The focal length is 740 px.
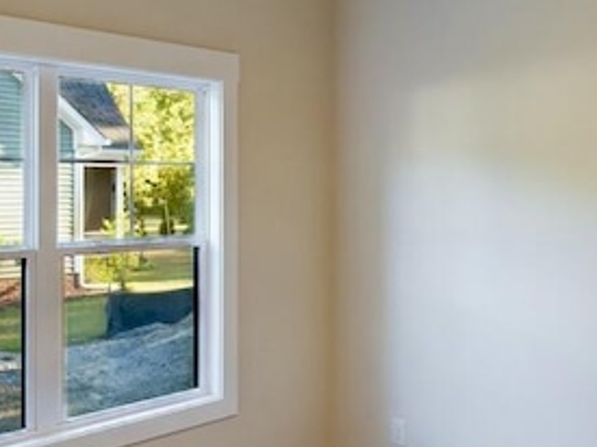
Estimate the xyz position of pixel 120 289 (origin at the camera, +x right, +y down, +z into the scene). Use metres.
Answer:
(-0.75, 0.27, 3.27)

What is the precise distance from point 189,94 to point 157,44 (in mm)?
351

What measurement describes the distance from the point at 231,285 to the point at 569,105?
1709 millimetres

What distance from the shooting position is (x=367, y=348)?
382cm

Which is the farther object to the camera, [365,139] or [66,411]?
[365,139]

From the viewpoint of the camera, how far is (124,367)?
130 inches

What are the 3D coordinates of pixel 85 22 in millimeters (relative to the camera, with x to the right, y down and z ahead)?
(-843, -802, 2945)

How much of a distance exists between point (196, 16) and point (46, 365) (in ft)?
5.19

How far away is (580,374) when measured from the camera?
297cm

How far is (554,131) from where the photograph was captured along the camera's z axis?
3.00 meters

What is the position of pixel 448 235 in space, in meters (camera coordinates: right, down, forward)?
(0.70, 0.05, 3.43)

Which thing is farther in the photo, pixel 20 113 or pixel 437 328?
pixel 437 328

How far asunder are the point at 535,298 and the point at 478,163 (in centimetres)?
63

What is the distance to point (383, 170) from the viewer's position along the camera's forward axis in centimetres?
370

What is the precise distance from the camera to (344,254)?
391 cm

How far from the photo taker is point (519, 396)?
3.19m

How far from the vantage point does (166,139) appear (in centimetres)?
339

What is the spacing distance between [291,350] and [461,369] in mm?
869

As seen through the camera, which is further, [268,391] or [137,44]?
[268,391]

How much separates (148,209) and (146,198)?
0.05 metres

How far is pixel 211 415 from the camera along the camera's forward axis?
11.4 feet
